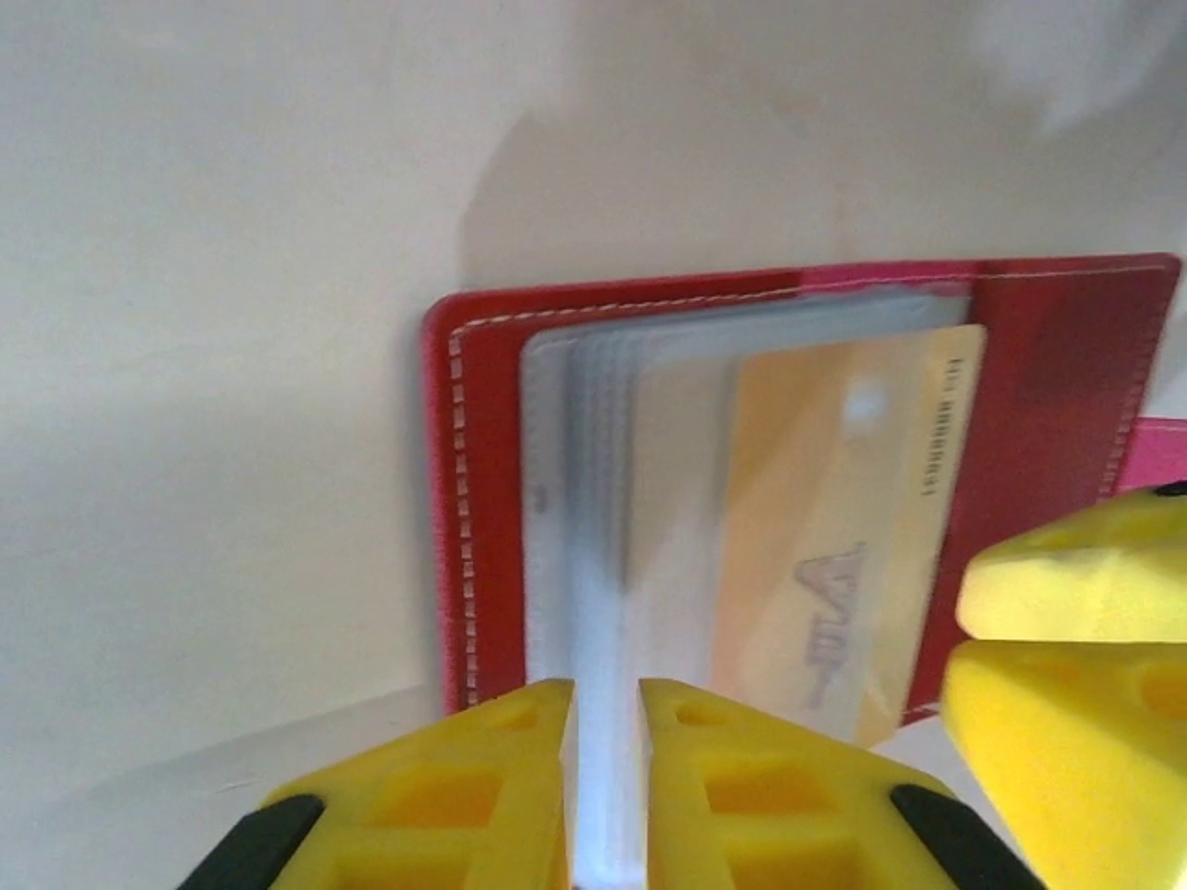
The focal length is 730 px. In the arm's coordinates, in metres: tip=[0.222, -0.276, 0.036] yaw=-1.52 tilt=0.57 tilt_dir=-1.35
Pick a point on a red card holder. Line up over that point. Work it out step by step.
Red card holder: pixel (1072, 323)
Spot straight below the gripper: (556, 661)
Error right in the picture ~ 0.120 m
Error up in the picture ~ 0.036 m
Picture right, in the arm's axes = (cos(yaw), sin(yaw)) = (cos(-1.52), sin(-1.52)) = (0.051, -0.999)
Picture up, in the arm's axes = (-sin(yaw), cos(yaw)) = (0.999, 0.051)
Move = error right * picture right + error up * picture up = 0.120 * (0.051, -0.999) + 0.036 * (0.999, 0.051) = (0.042, -0.118) m
Target = tip + move = (0.222, -0.276) + (0.042, -0.118) = (0.264, -0.394) m
Length of the move = sqrt(0.042**2 + (-0.118)**2) = 0.125 m
Lined up before moving (within 0.02 m)? 0.125 >= 0.02, so no
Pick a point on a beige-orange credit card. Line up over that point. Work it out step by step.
Beige-orange credit card: pixel (846, 431)
Spot straight below the gripper: (556, 661)
Error right in the picture ~ 0.050 m
Error up in the picture ~ 0.026 m
Picture right, in the arm's axes = (cos(yaw), sin(yaw)) = (cos(-1.52), sin(-1.52)) = (0.051, -0.999)
Picture up, in the arm's axes = (-sin(yaw), cos(yaw)) = (0.999, 0.051)
Move = error right * picture right + error up * picture up = 0.050 * (0.051, -0.999) + 0.026 * (0.999, 0.051) = (0.029, -0.049) m
Target = tip + move = (0.222, -0.276) + (0.029, -0.049) = (0.251, -0.325) m
Length of the move = sqrt(0.029**2 + (-0.049)**2) = 0.057 m
Lined up before moving (within 0.02 m)? 0.057 >= 0.02, so no
